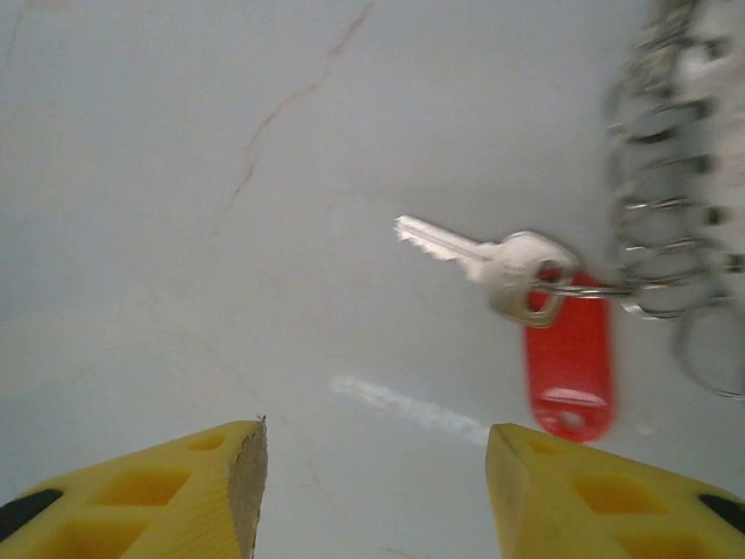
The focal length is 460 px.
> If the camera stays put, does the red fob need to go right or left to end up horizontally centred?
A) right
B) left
B
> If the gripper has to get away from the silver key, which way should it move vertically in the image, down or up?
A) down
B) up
A
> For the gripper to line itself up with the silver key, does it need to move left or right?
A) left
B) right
B
